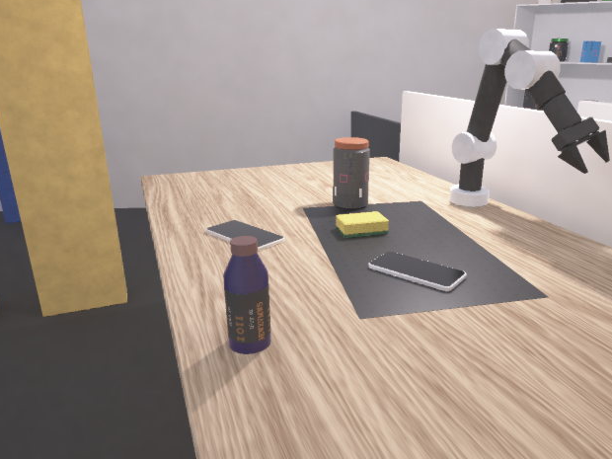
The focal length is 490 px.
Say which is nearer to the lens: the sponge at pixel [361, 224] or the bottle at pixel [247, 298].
The bottle

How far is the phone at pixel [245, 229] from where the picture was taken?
957 millimeters

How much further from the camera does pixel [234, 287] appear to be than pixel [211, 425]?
81 millimeters

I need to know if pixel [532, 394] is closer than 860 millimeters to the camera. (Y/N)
Y

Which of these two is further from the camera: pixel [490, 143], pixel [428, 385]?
Pixel [490, 143]

